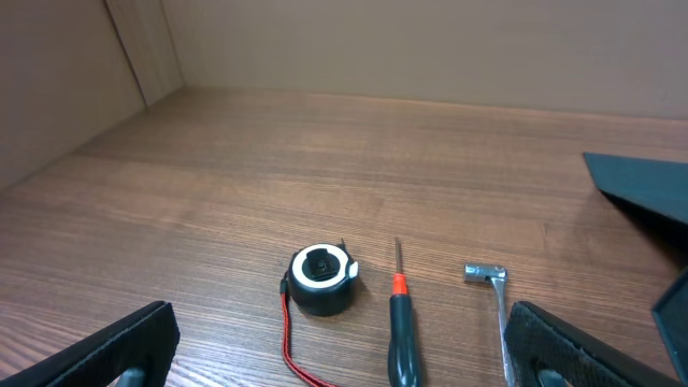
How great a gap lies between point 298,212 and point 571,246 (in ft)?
0.882

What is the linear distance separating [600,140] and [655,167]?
0.073 meters

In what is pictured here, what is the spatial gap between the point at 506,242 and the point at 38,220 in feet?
1.645

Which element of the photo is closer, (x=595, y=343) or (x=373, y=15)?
(x=595, y=343)

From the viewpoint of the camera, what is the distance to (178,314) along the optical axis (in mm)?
282

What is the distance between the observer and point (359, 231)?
1.152ft

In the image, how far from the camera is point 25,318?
28.5cm

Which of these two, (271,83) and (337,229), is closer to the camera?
(337,229)

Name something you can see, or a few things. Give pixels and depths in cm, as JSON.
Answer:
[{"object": "tape measure", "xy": [320, 281], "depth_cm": 26.4}]

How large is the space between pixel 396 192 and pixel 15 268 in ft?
1.268

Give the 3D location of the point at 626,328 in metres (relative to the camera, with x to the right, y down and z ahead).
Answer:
(0.208, 0.100, 0.257)

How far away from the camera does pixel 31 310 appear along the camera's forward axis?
0.291m

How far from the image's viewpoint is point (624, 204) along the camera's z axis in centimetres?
36.6

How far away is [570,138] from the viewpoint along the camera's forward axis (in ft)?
1.570

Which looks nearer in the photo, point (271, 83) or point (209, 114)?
point (209, 114)

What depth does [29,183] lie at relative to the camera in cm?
45.2

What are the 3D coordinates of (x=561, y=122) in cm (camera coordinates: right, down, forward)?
(32.2, -10.8, 51.6)

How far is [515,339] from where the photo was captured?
0.091 metres
